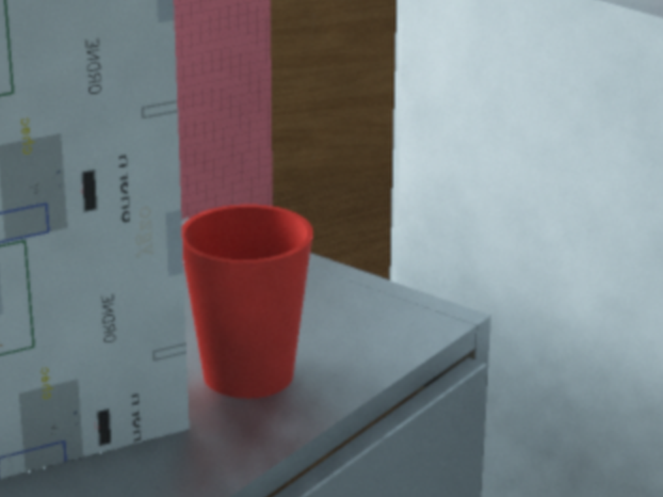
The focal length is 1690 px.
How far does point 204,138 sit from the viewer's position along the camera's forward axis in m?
2.445

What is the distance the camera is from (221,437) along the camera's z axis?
2.678 feet

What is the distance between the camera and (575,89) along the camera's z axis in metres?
0.911

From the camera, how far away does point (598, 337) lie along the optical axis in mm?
955

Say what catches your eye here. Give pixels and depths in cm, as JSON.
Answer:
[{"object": "cup", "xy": [247, 294], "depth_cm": 81.4}]

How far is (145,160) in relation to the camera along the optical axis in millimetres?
750

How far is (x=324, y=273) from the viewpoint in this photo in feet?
3.193

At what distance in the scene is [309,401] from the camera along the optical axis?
0.847m
